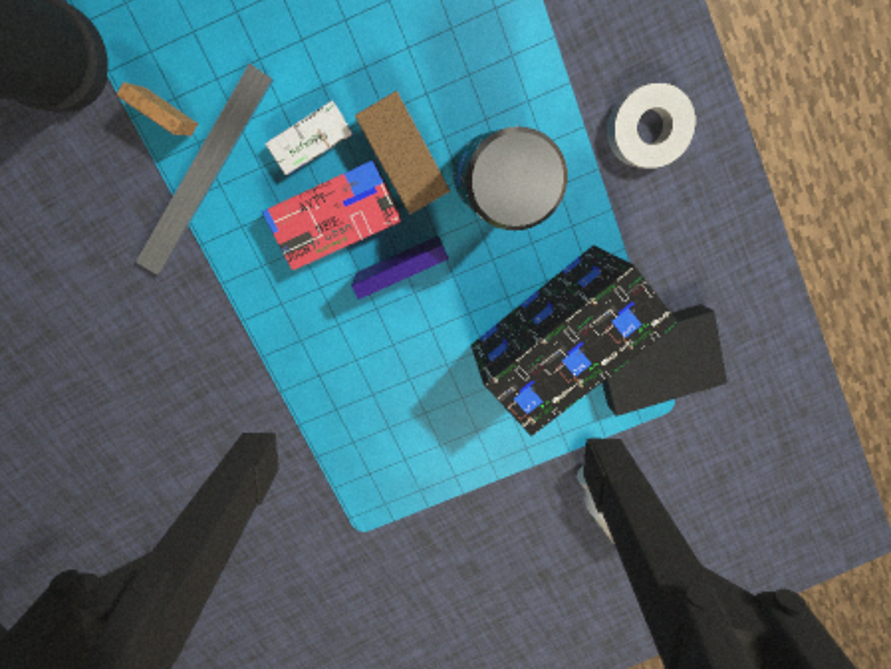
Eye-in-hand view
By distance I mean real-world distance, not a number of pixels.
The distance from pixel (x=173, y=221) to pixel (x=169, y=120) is 9.4 centimeters.
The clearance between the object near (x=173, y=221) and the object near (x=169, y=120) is 1.3 centimeters.
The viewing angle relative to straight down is 20°.
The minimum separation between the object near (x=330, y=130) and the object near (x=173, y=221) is 2.4 centimeters.
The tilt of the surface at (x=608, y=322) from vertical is 90°.
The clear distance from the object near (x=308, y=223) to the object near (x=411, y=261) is 3.0 centimeters.
